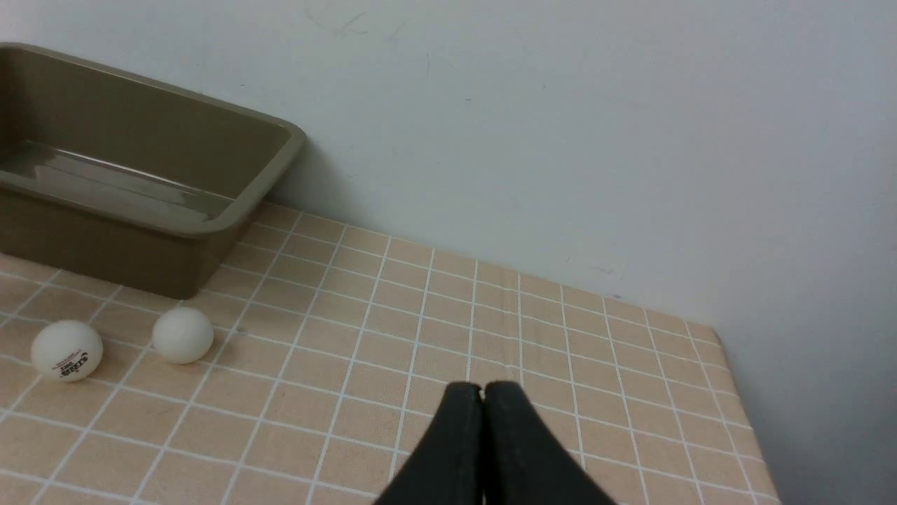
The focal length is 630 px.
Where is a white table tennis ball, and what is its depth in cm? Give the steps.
Location: (66, 346)
Edge pixels: (66, 320), (66, 381)
Apparent size = 381 - 320 = 61 px
Physical size ≈ 3.9 cm
Distance from the camera = focal length × physical size / apparent size = 630 × 3.9 / 61 = 40.3 cm
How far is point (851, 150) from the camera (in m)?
0.582
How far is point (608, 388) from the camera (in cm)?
57.1
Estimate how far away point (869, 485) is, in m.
0.805
